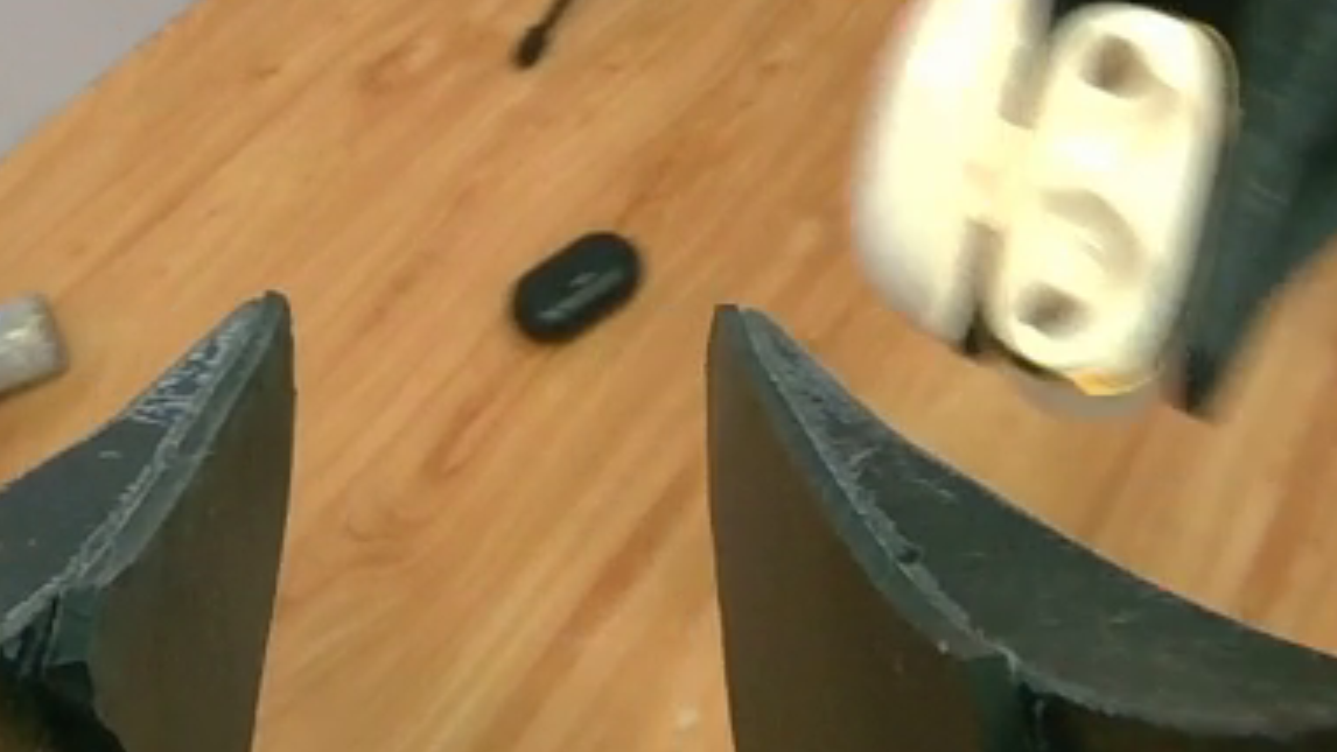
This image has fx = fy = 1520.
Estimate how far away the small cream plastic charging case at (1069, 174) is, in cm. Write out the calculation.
Actual size: about 4.1 cm
Endpoints: (871, 115), (1203, 214)
Size in the image = sqrt((1203 - 871)^2 + (214 - 115)^2) = 346 px
Distance from the camera = focal length * actual size / size in the image = 1520 * 4.1 / 346 = 18.0 cm
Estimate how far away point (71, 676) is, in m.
0.070
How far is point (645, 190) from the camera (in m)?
0.742
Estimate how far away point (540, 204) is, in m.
0.746
